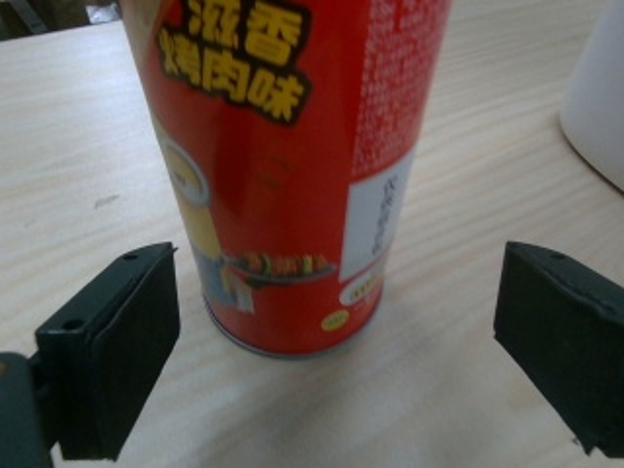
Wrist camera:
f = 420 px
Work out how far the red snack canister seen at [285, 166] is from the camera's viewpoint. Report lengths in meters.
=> About 0.084 meters.
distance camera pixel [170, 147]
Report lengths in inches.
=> About 3.3 inches.
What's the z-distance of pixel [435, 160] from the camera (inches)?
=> About 8.4 inches.
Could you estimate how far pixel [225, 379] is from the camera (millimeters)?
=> About 139 millimeters.
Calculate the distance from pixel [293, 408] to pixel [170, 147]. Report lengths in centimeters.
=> About 9.1 centimeters.
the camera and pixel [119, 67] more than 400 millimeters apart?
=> No.
